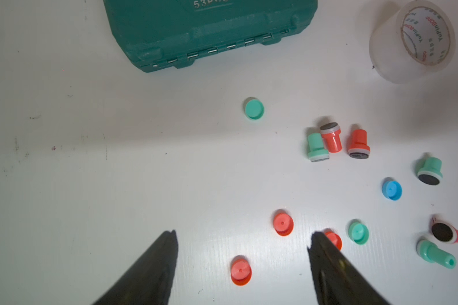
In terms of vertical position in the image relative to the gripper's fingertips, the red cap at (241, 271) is further down.
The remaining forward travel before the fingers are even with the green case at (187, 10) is 18 cm.
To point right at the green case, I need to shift 6 cm left and 11 cm up.
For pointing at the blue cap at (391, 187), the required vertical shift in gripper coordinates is down.
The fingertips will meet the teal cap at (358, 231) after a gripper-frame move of 16 cm right, 15 cm down and 12 cm forward.
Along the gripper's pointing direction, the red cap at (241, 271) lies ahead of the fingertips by 8 cm.
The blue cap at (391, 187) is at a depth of 28 cm.
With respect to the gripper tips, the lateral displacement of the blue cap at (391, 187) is 22 cm right.
